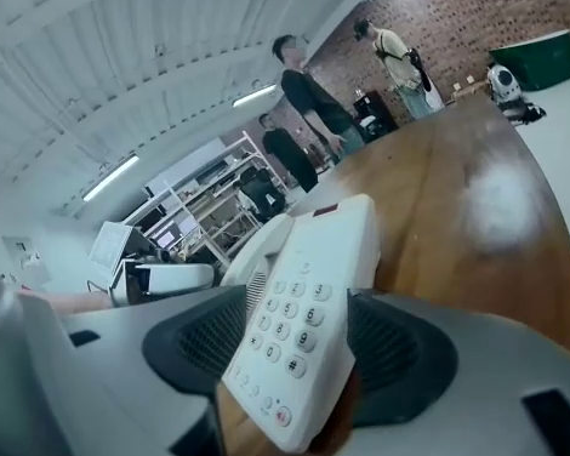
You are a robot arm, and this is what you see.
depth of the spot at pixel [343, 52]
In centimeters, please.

229.4 cm

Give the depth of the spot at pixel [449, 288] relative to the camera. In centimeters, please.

10.4 cm

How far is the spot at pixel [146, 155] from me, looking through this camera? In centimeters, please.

282.7 cm

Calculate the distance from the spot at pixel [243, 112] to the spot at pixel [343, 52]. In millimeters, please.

2493 mm

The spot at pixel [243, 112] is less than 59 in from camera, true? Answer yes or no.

no

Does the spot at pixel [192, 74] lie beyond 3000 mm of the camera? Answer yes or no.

no

